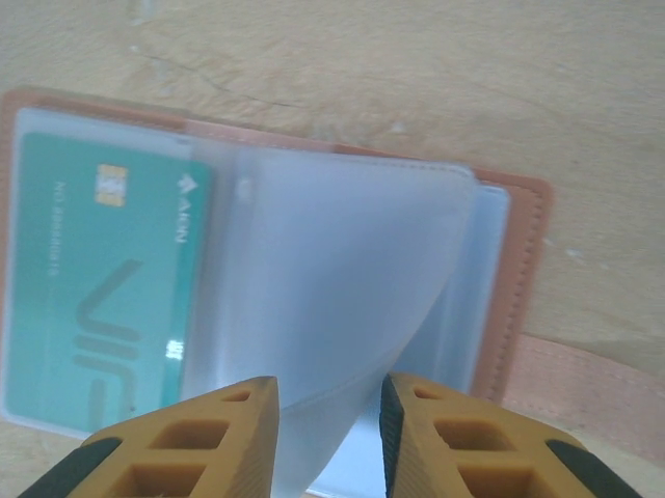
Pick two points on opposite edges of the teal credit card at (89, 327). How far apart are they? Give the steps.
True span ≈ 8.6 cm
Endpoints: (74, 431), (117, 148)
Apparent span = √((117 − 74)² + (431 − 148)²) = 286 px
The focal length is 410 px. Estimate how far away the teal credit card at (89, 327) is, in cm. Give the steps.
Depth = focal length × true span / apparent span = 410 × 8.6 / 286 = 12.3 cm
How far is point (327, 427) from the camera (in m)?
0.096
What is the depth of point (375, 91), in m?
0.111
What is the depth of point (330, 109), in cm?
11.3
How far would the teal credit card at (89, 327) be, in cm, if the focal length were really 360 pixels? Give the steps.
Depth = focal length × true span / apparent span = 360 × 8.6 / 286 = 10.8 cm
